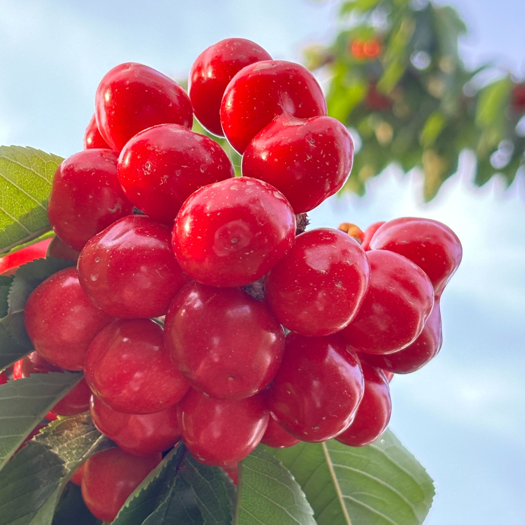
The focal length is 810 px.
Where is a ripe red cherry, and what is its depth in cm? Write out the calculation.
Location: (233, 231)
Edges: (176, 255), (290, 207)
Size in pixels = √((290 − 176)² + (255 − 207)²) = 124 px
Real size ≈ 2.4 cm
Distance = focal length × real size / size in pixels = 810 × 2.4 / 124 = 15.7 cm
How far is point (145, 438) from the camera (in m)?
0.191
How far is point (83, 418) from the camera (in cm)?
20.9
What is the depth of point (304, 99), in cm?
18.2
